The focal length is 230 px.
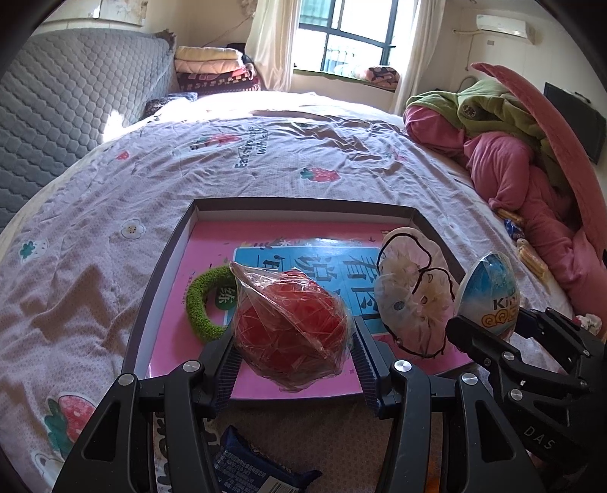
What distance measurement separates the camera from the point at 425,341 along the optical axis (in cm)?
15.9

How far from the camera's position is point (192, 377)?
0.226 feet

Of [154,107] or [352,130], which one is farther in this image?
[154,107]

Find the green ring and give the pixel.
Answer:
(203,303)

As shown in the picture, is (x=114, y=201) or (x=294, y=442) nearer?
(x=294, y=442)

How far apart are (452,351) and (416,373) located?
145mm

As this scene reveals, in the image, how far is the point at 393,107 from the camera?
2303 mm

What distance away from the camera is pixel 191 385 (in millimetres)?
67

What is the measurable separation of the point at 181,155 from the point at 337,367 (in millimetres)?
481

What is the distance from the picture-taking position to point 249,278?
102mm

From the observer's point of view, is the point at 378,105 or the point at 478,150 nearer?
the point at 478,150

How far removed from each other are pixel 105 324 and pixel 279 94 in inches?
57.04

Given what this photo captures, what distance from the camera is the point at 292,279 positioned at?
103 mm

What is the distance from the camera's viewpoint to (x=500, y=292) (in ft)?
0.31

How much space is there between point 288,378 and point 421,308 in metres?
0.13

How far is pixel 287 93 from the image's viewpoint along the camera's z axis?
4.105 ft

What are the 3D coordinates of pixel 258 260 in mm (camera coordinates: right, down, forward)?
(-43, 0, 239)

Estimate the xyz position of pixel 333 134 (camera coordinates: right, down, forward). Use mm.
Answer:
(92, -342, 568)
